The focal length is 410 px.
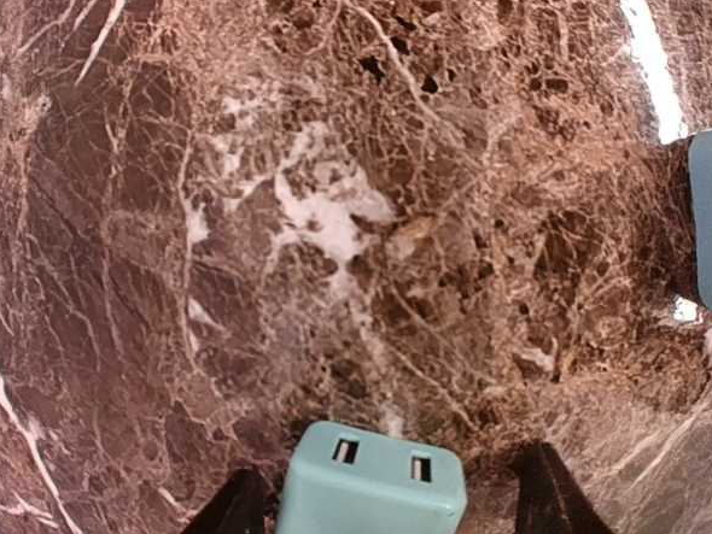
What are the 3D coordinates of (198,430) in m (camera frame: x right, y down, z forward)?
(-0.047, 0.049, 0.110)

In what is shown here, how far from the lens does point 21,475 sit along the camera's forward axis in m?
0.133

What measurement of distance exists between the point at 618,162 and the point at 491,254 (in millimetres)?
40

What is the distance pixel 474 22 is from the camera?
0.086 metres

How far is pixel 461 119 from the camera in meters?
0.090

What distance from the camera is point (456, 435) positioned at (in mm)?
99

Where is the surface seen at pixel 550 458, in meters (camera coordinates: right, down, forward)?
(0.046, 0.045, 0.084)

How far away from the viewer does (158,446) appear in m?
0.114

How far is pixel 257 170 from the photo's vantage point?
0.098 m

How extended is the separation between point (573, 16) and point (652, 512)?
0.148 meters

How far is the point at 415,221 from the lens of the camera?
94 millimetres

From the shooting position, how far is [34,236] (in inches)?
4.43

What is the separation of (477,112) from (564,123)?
2.2cm

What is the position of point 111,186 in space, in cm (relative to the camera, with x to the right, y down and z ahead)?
(-7.1, -2.4, 10.5)

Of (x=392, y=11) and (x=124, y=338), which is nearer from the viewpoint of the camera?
(x=392, y=11)

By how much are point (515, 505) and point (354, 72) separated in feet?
0.405

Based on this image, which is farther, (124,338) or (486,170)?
(124,338)

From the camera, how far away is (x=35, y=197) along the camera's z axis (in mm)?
111

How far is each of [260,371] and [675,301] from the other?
0.112 m

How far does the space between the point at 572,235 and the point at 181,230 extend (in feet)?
0.323
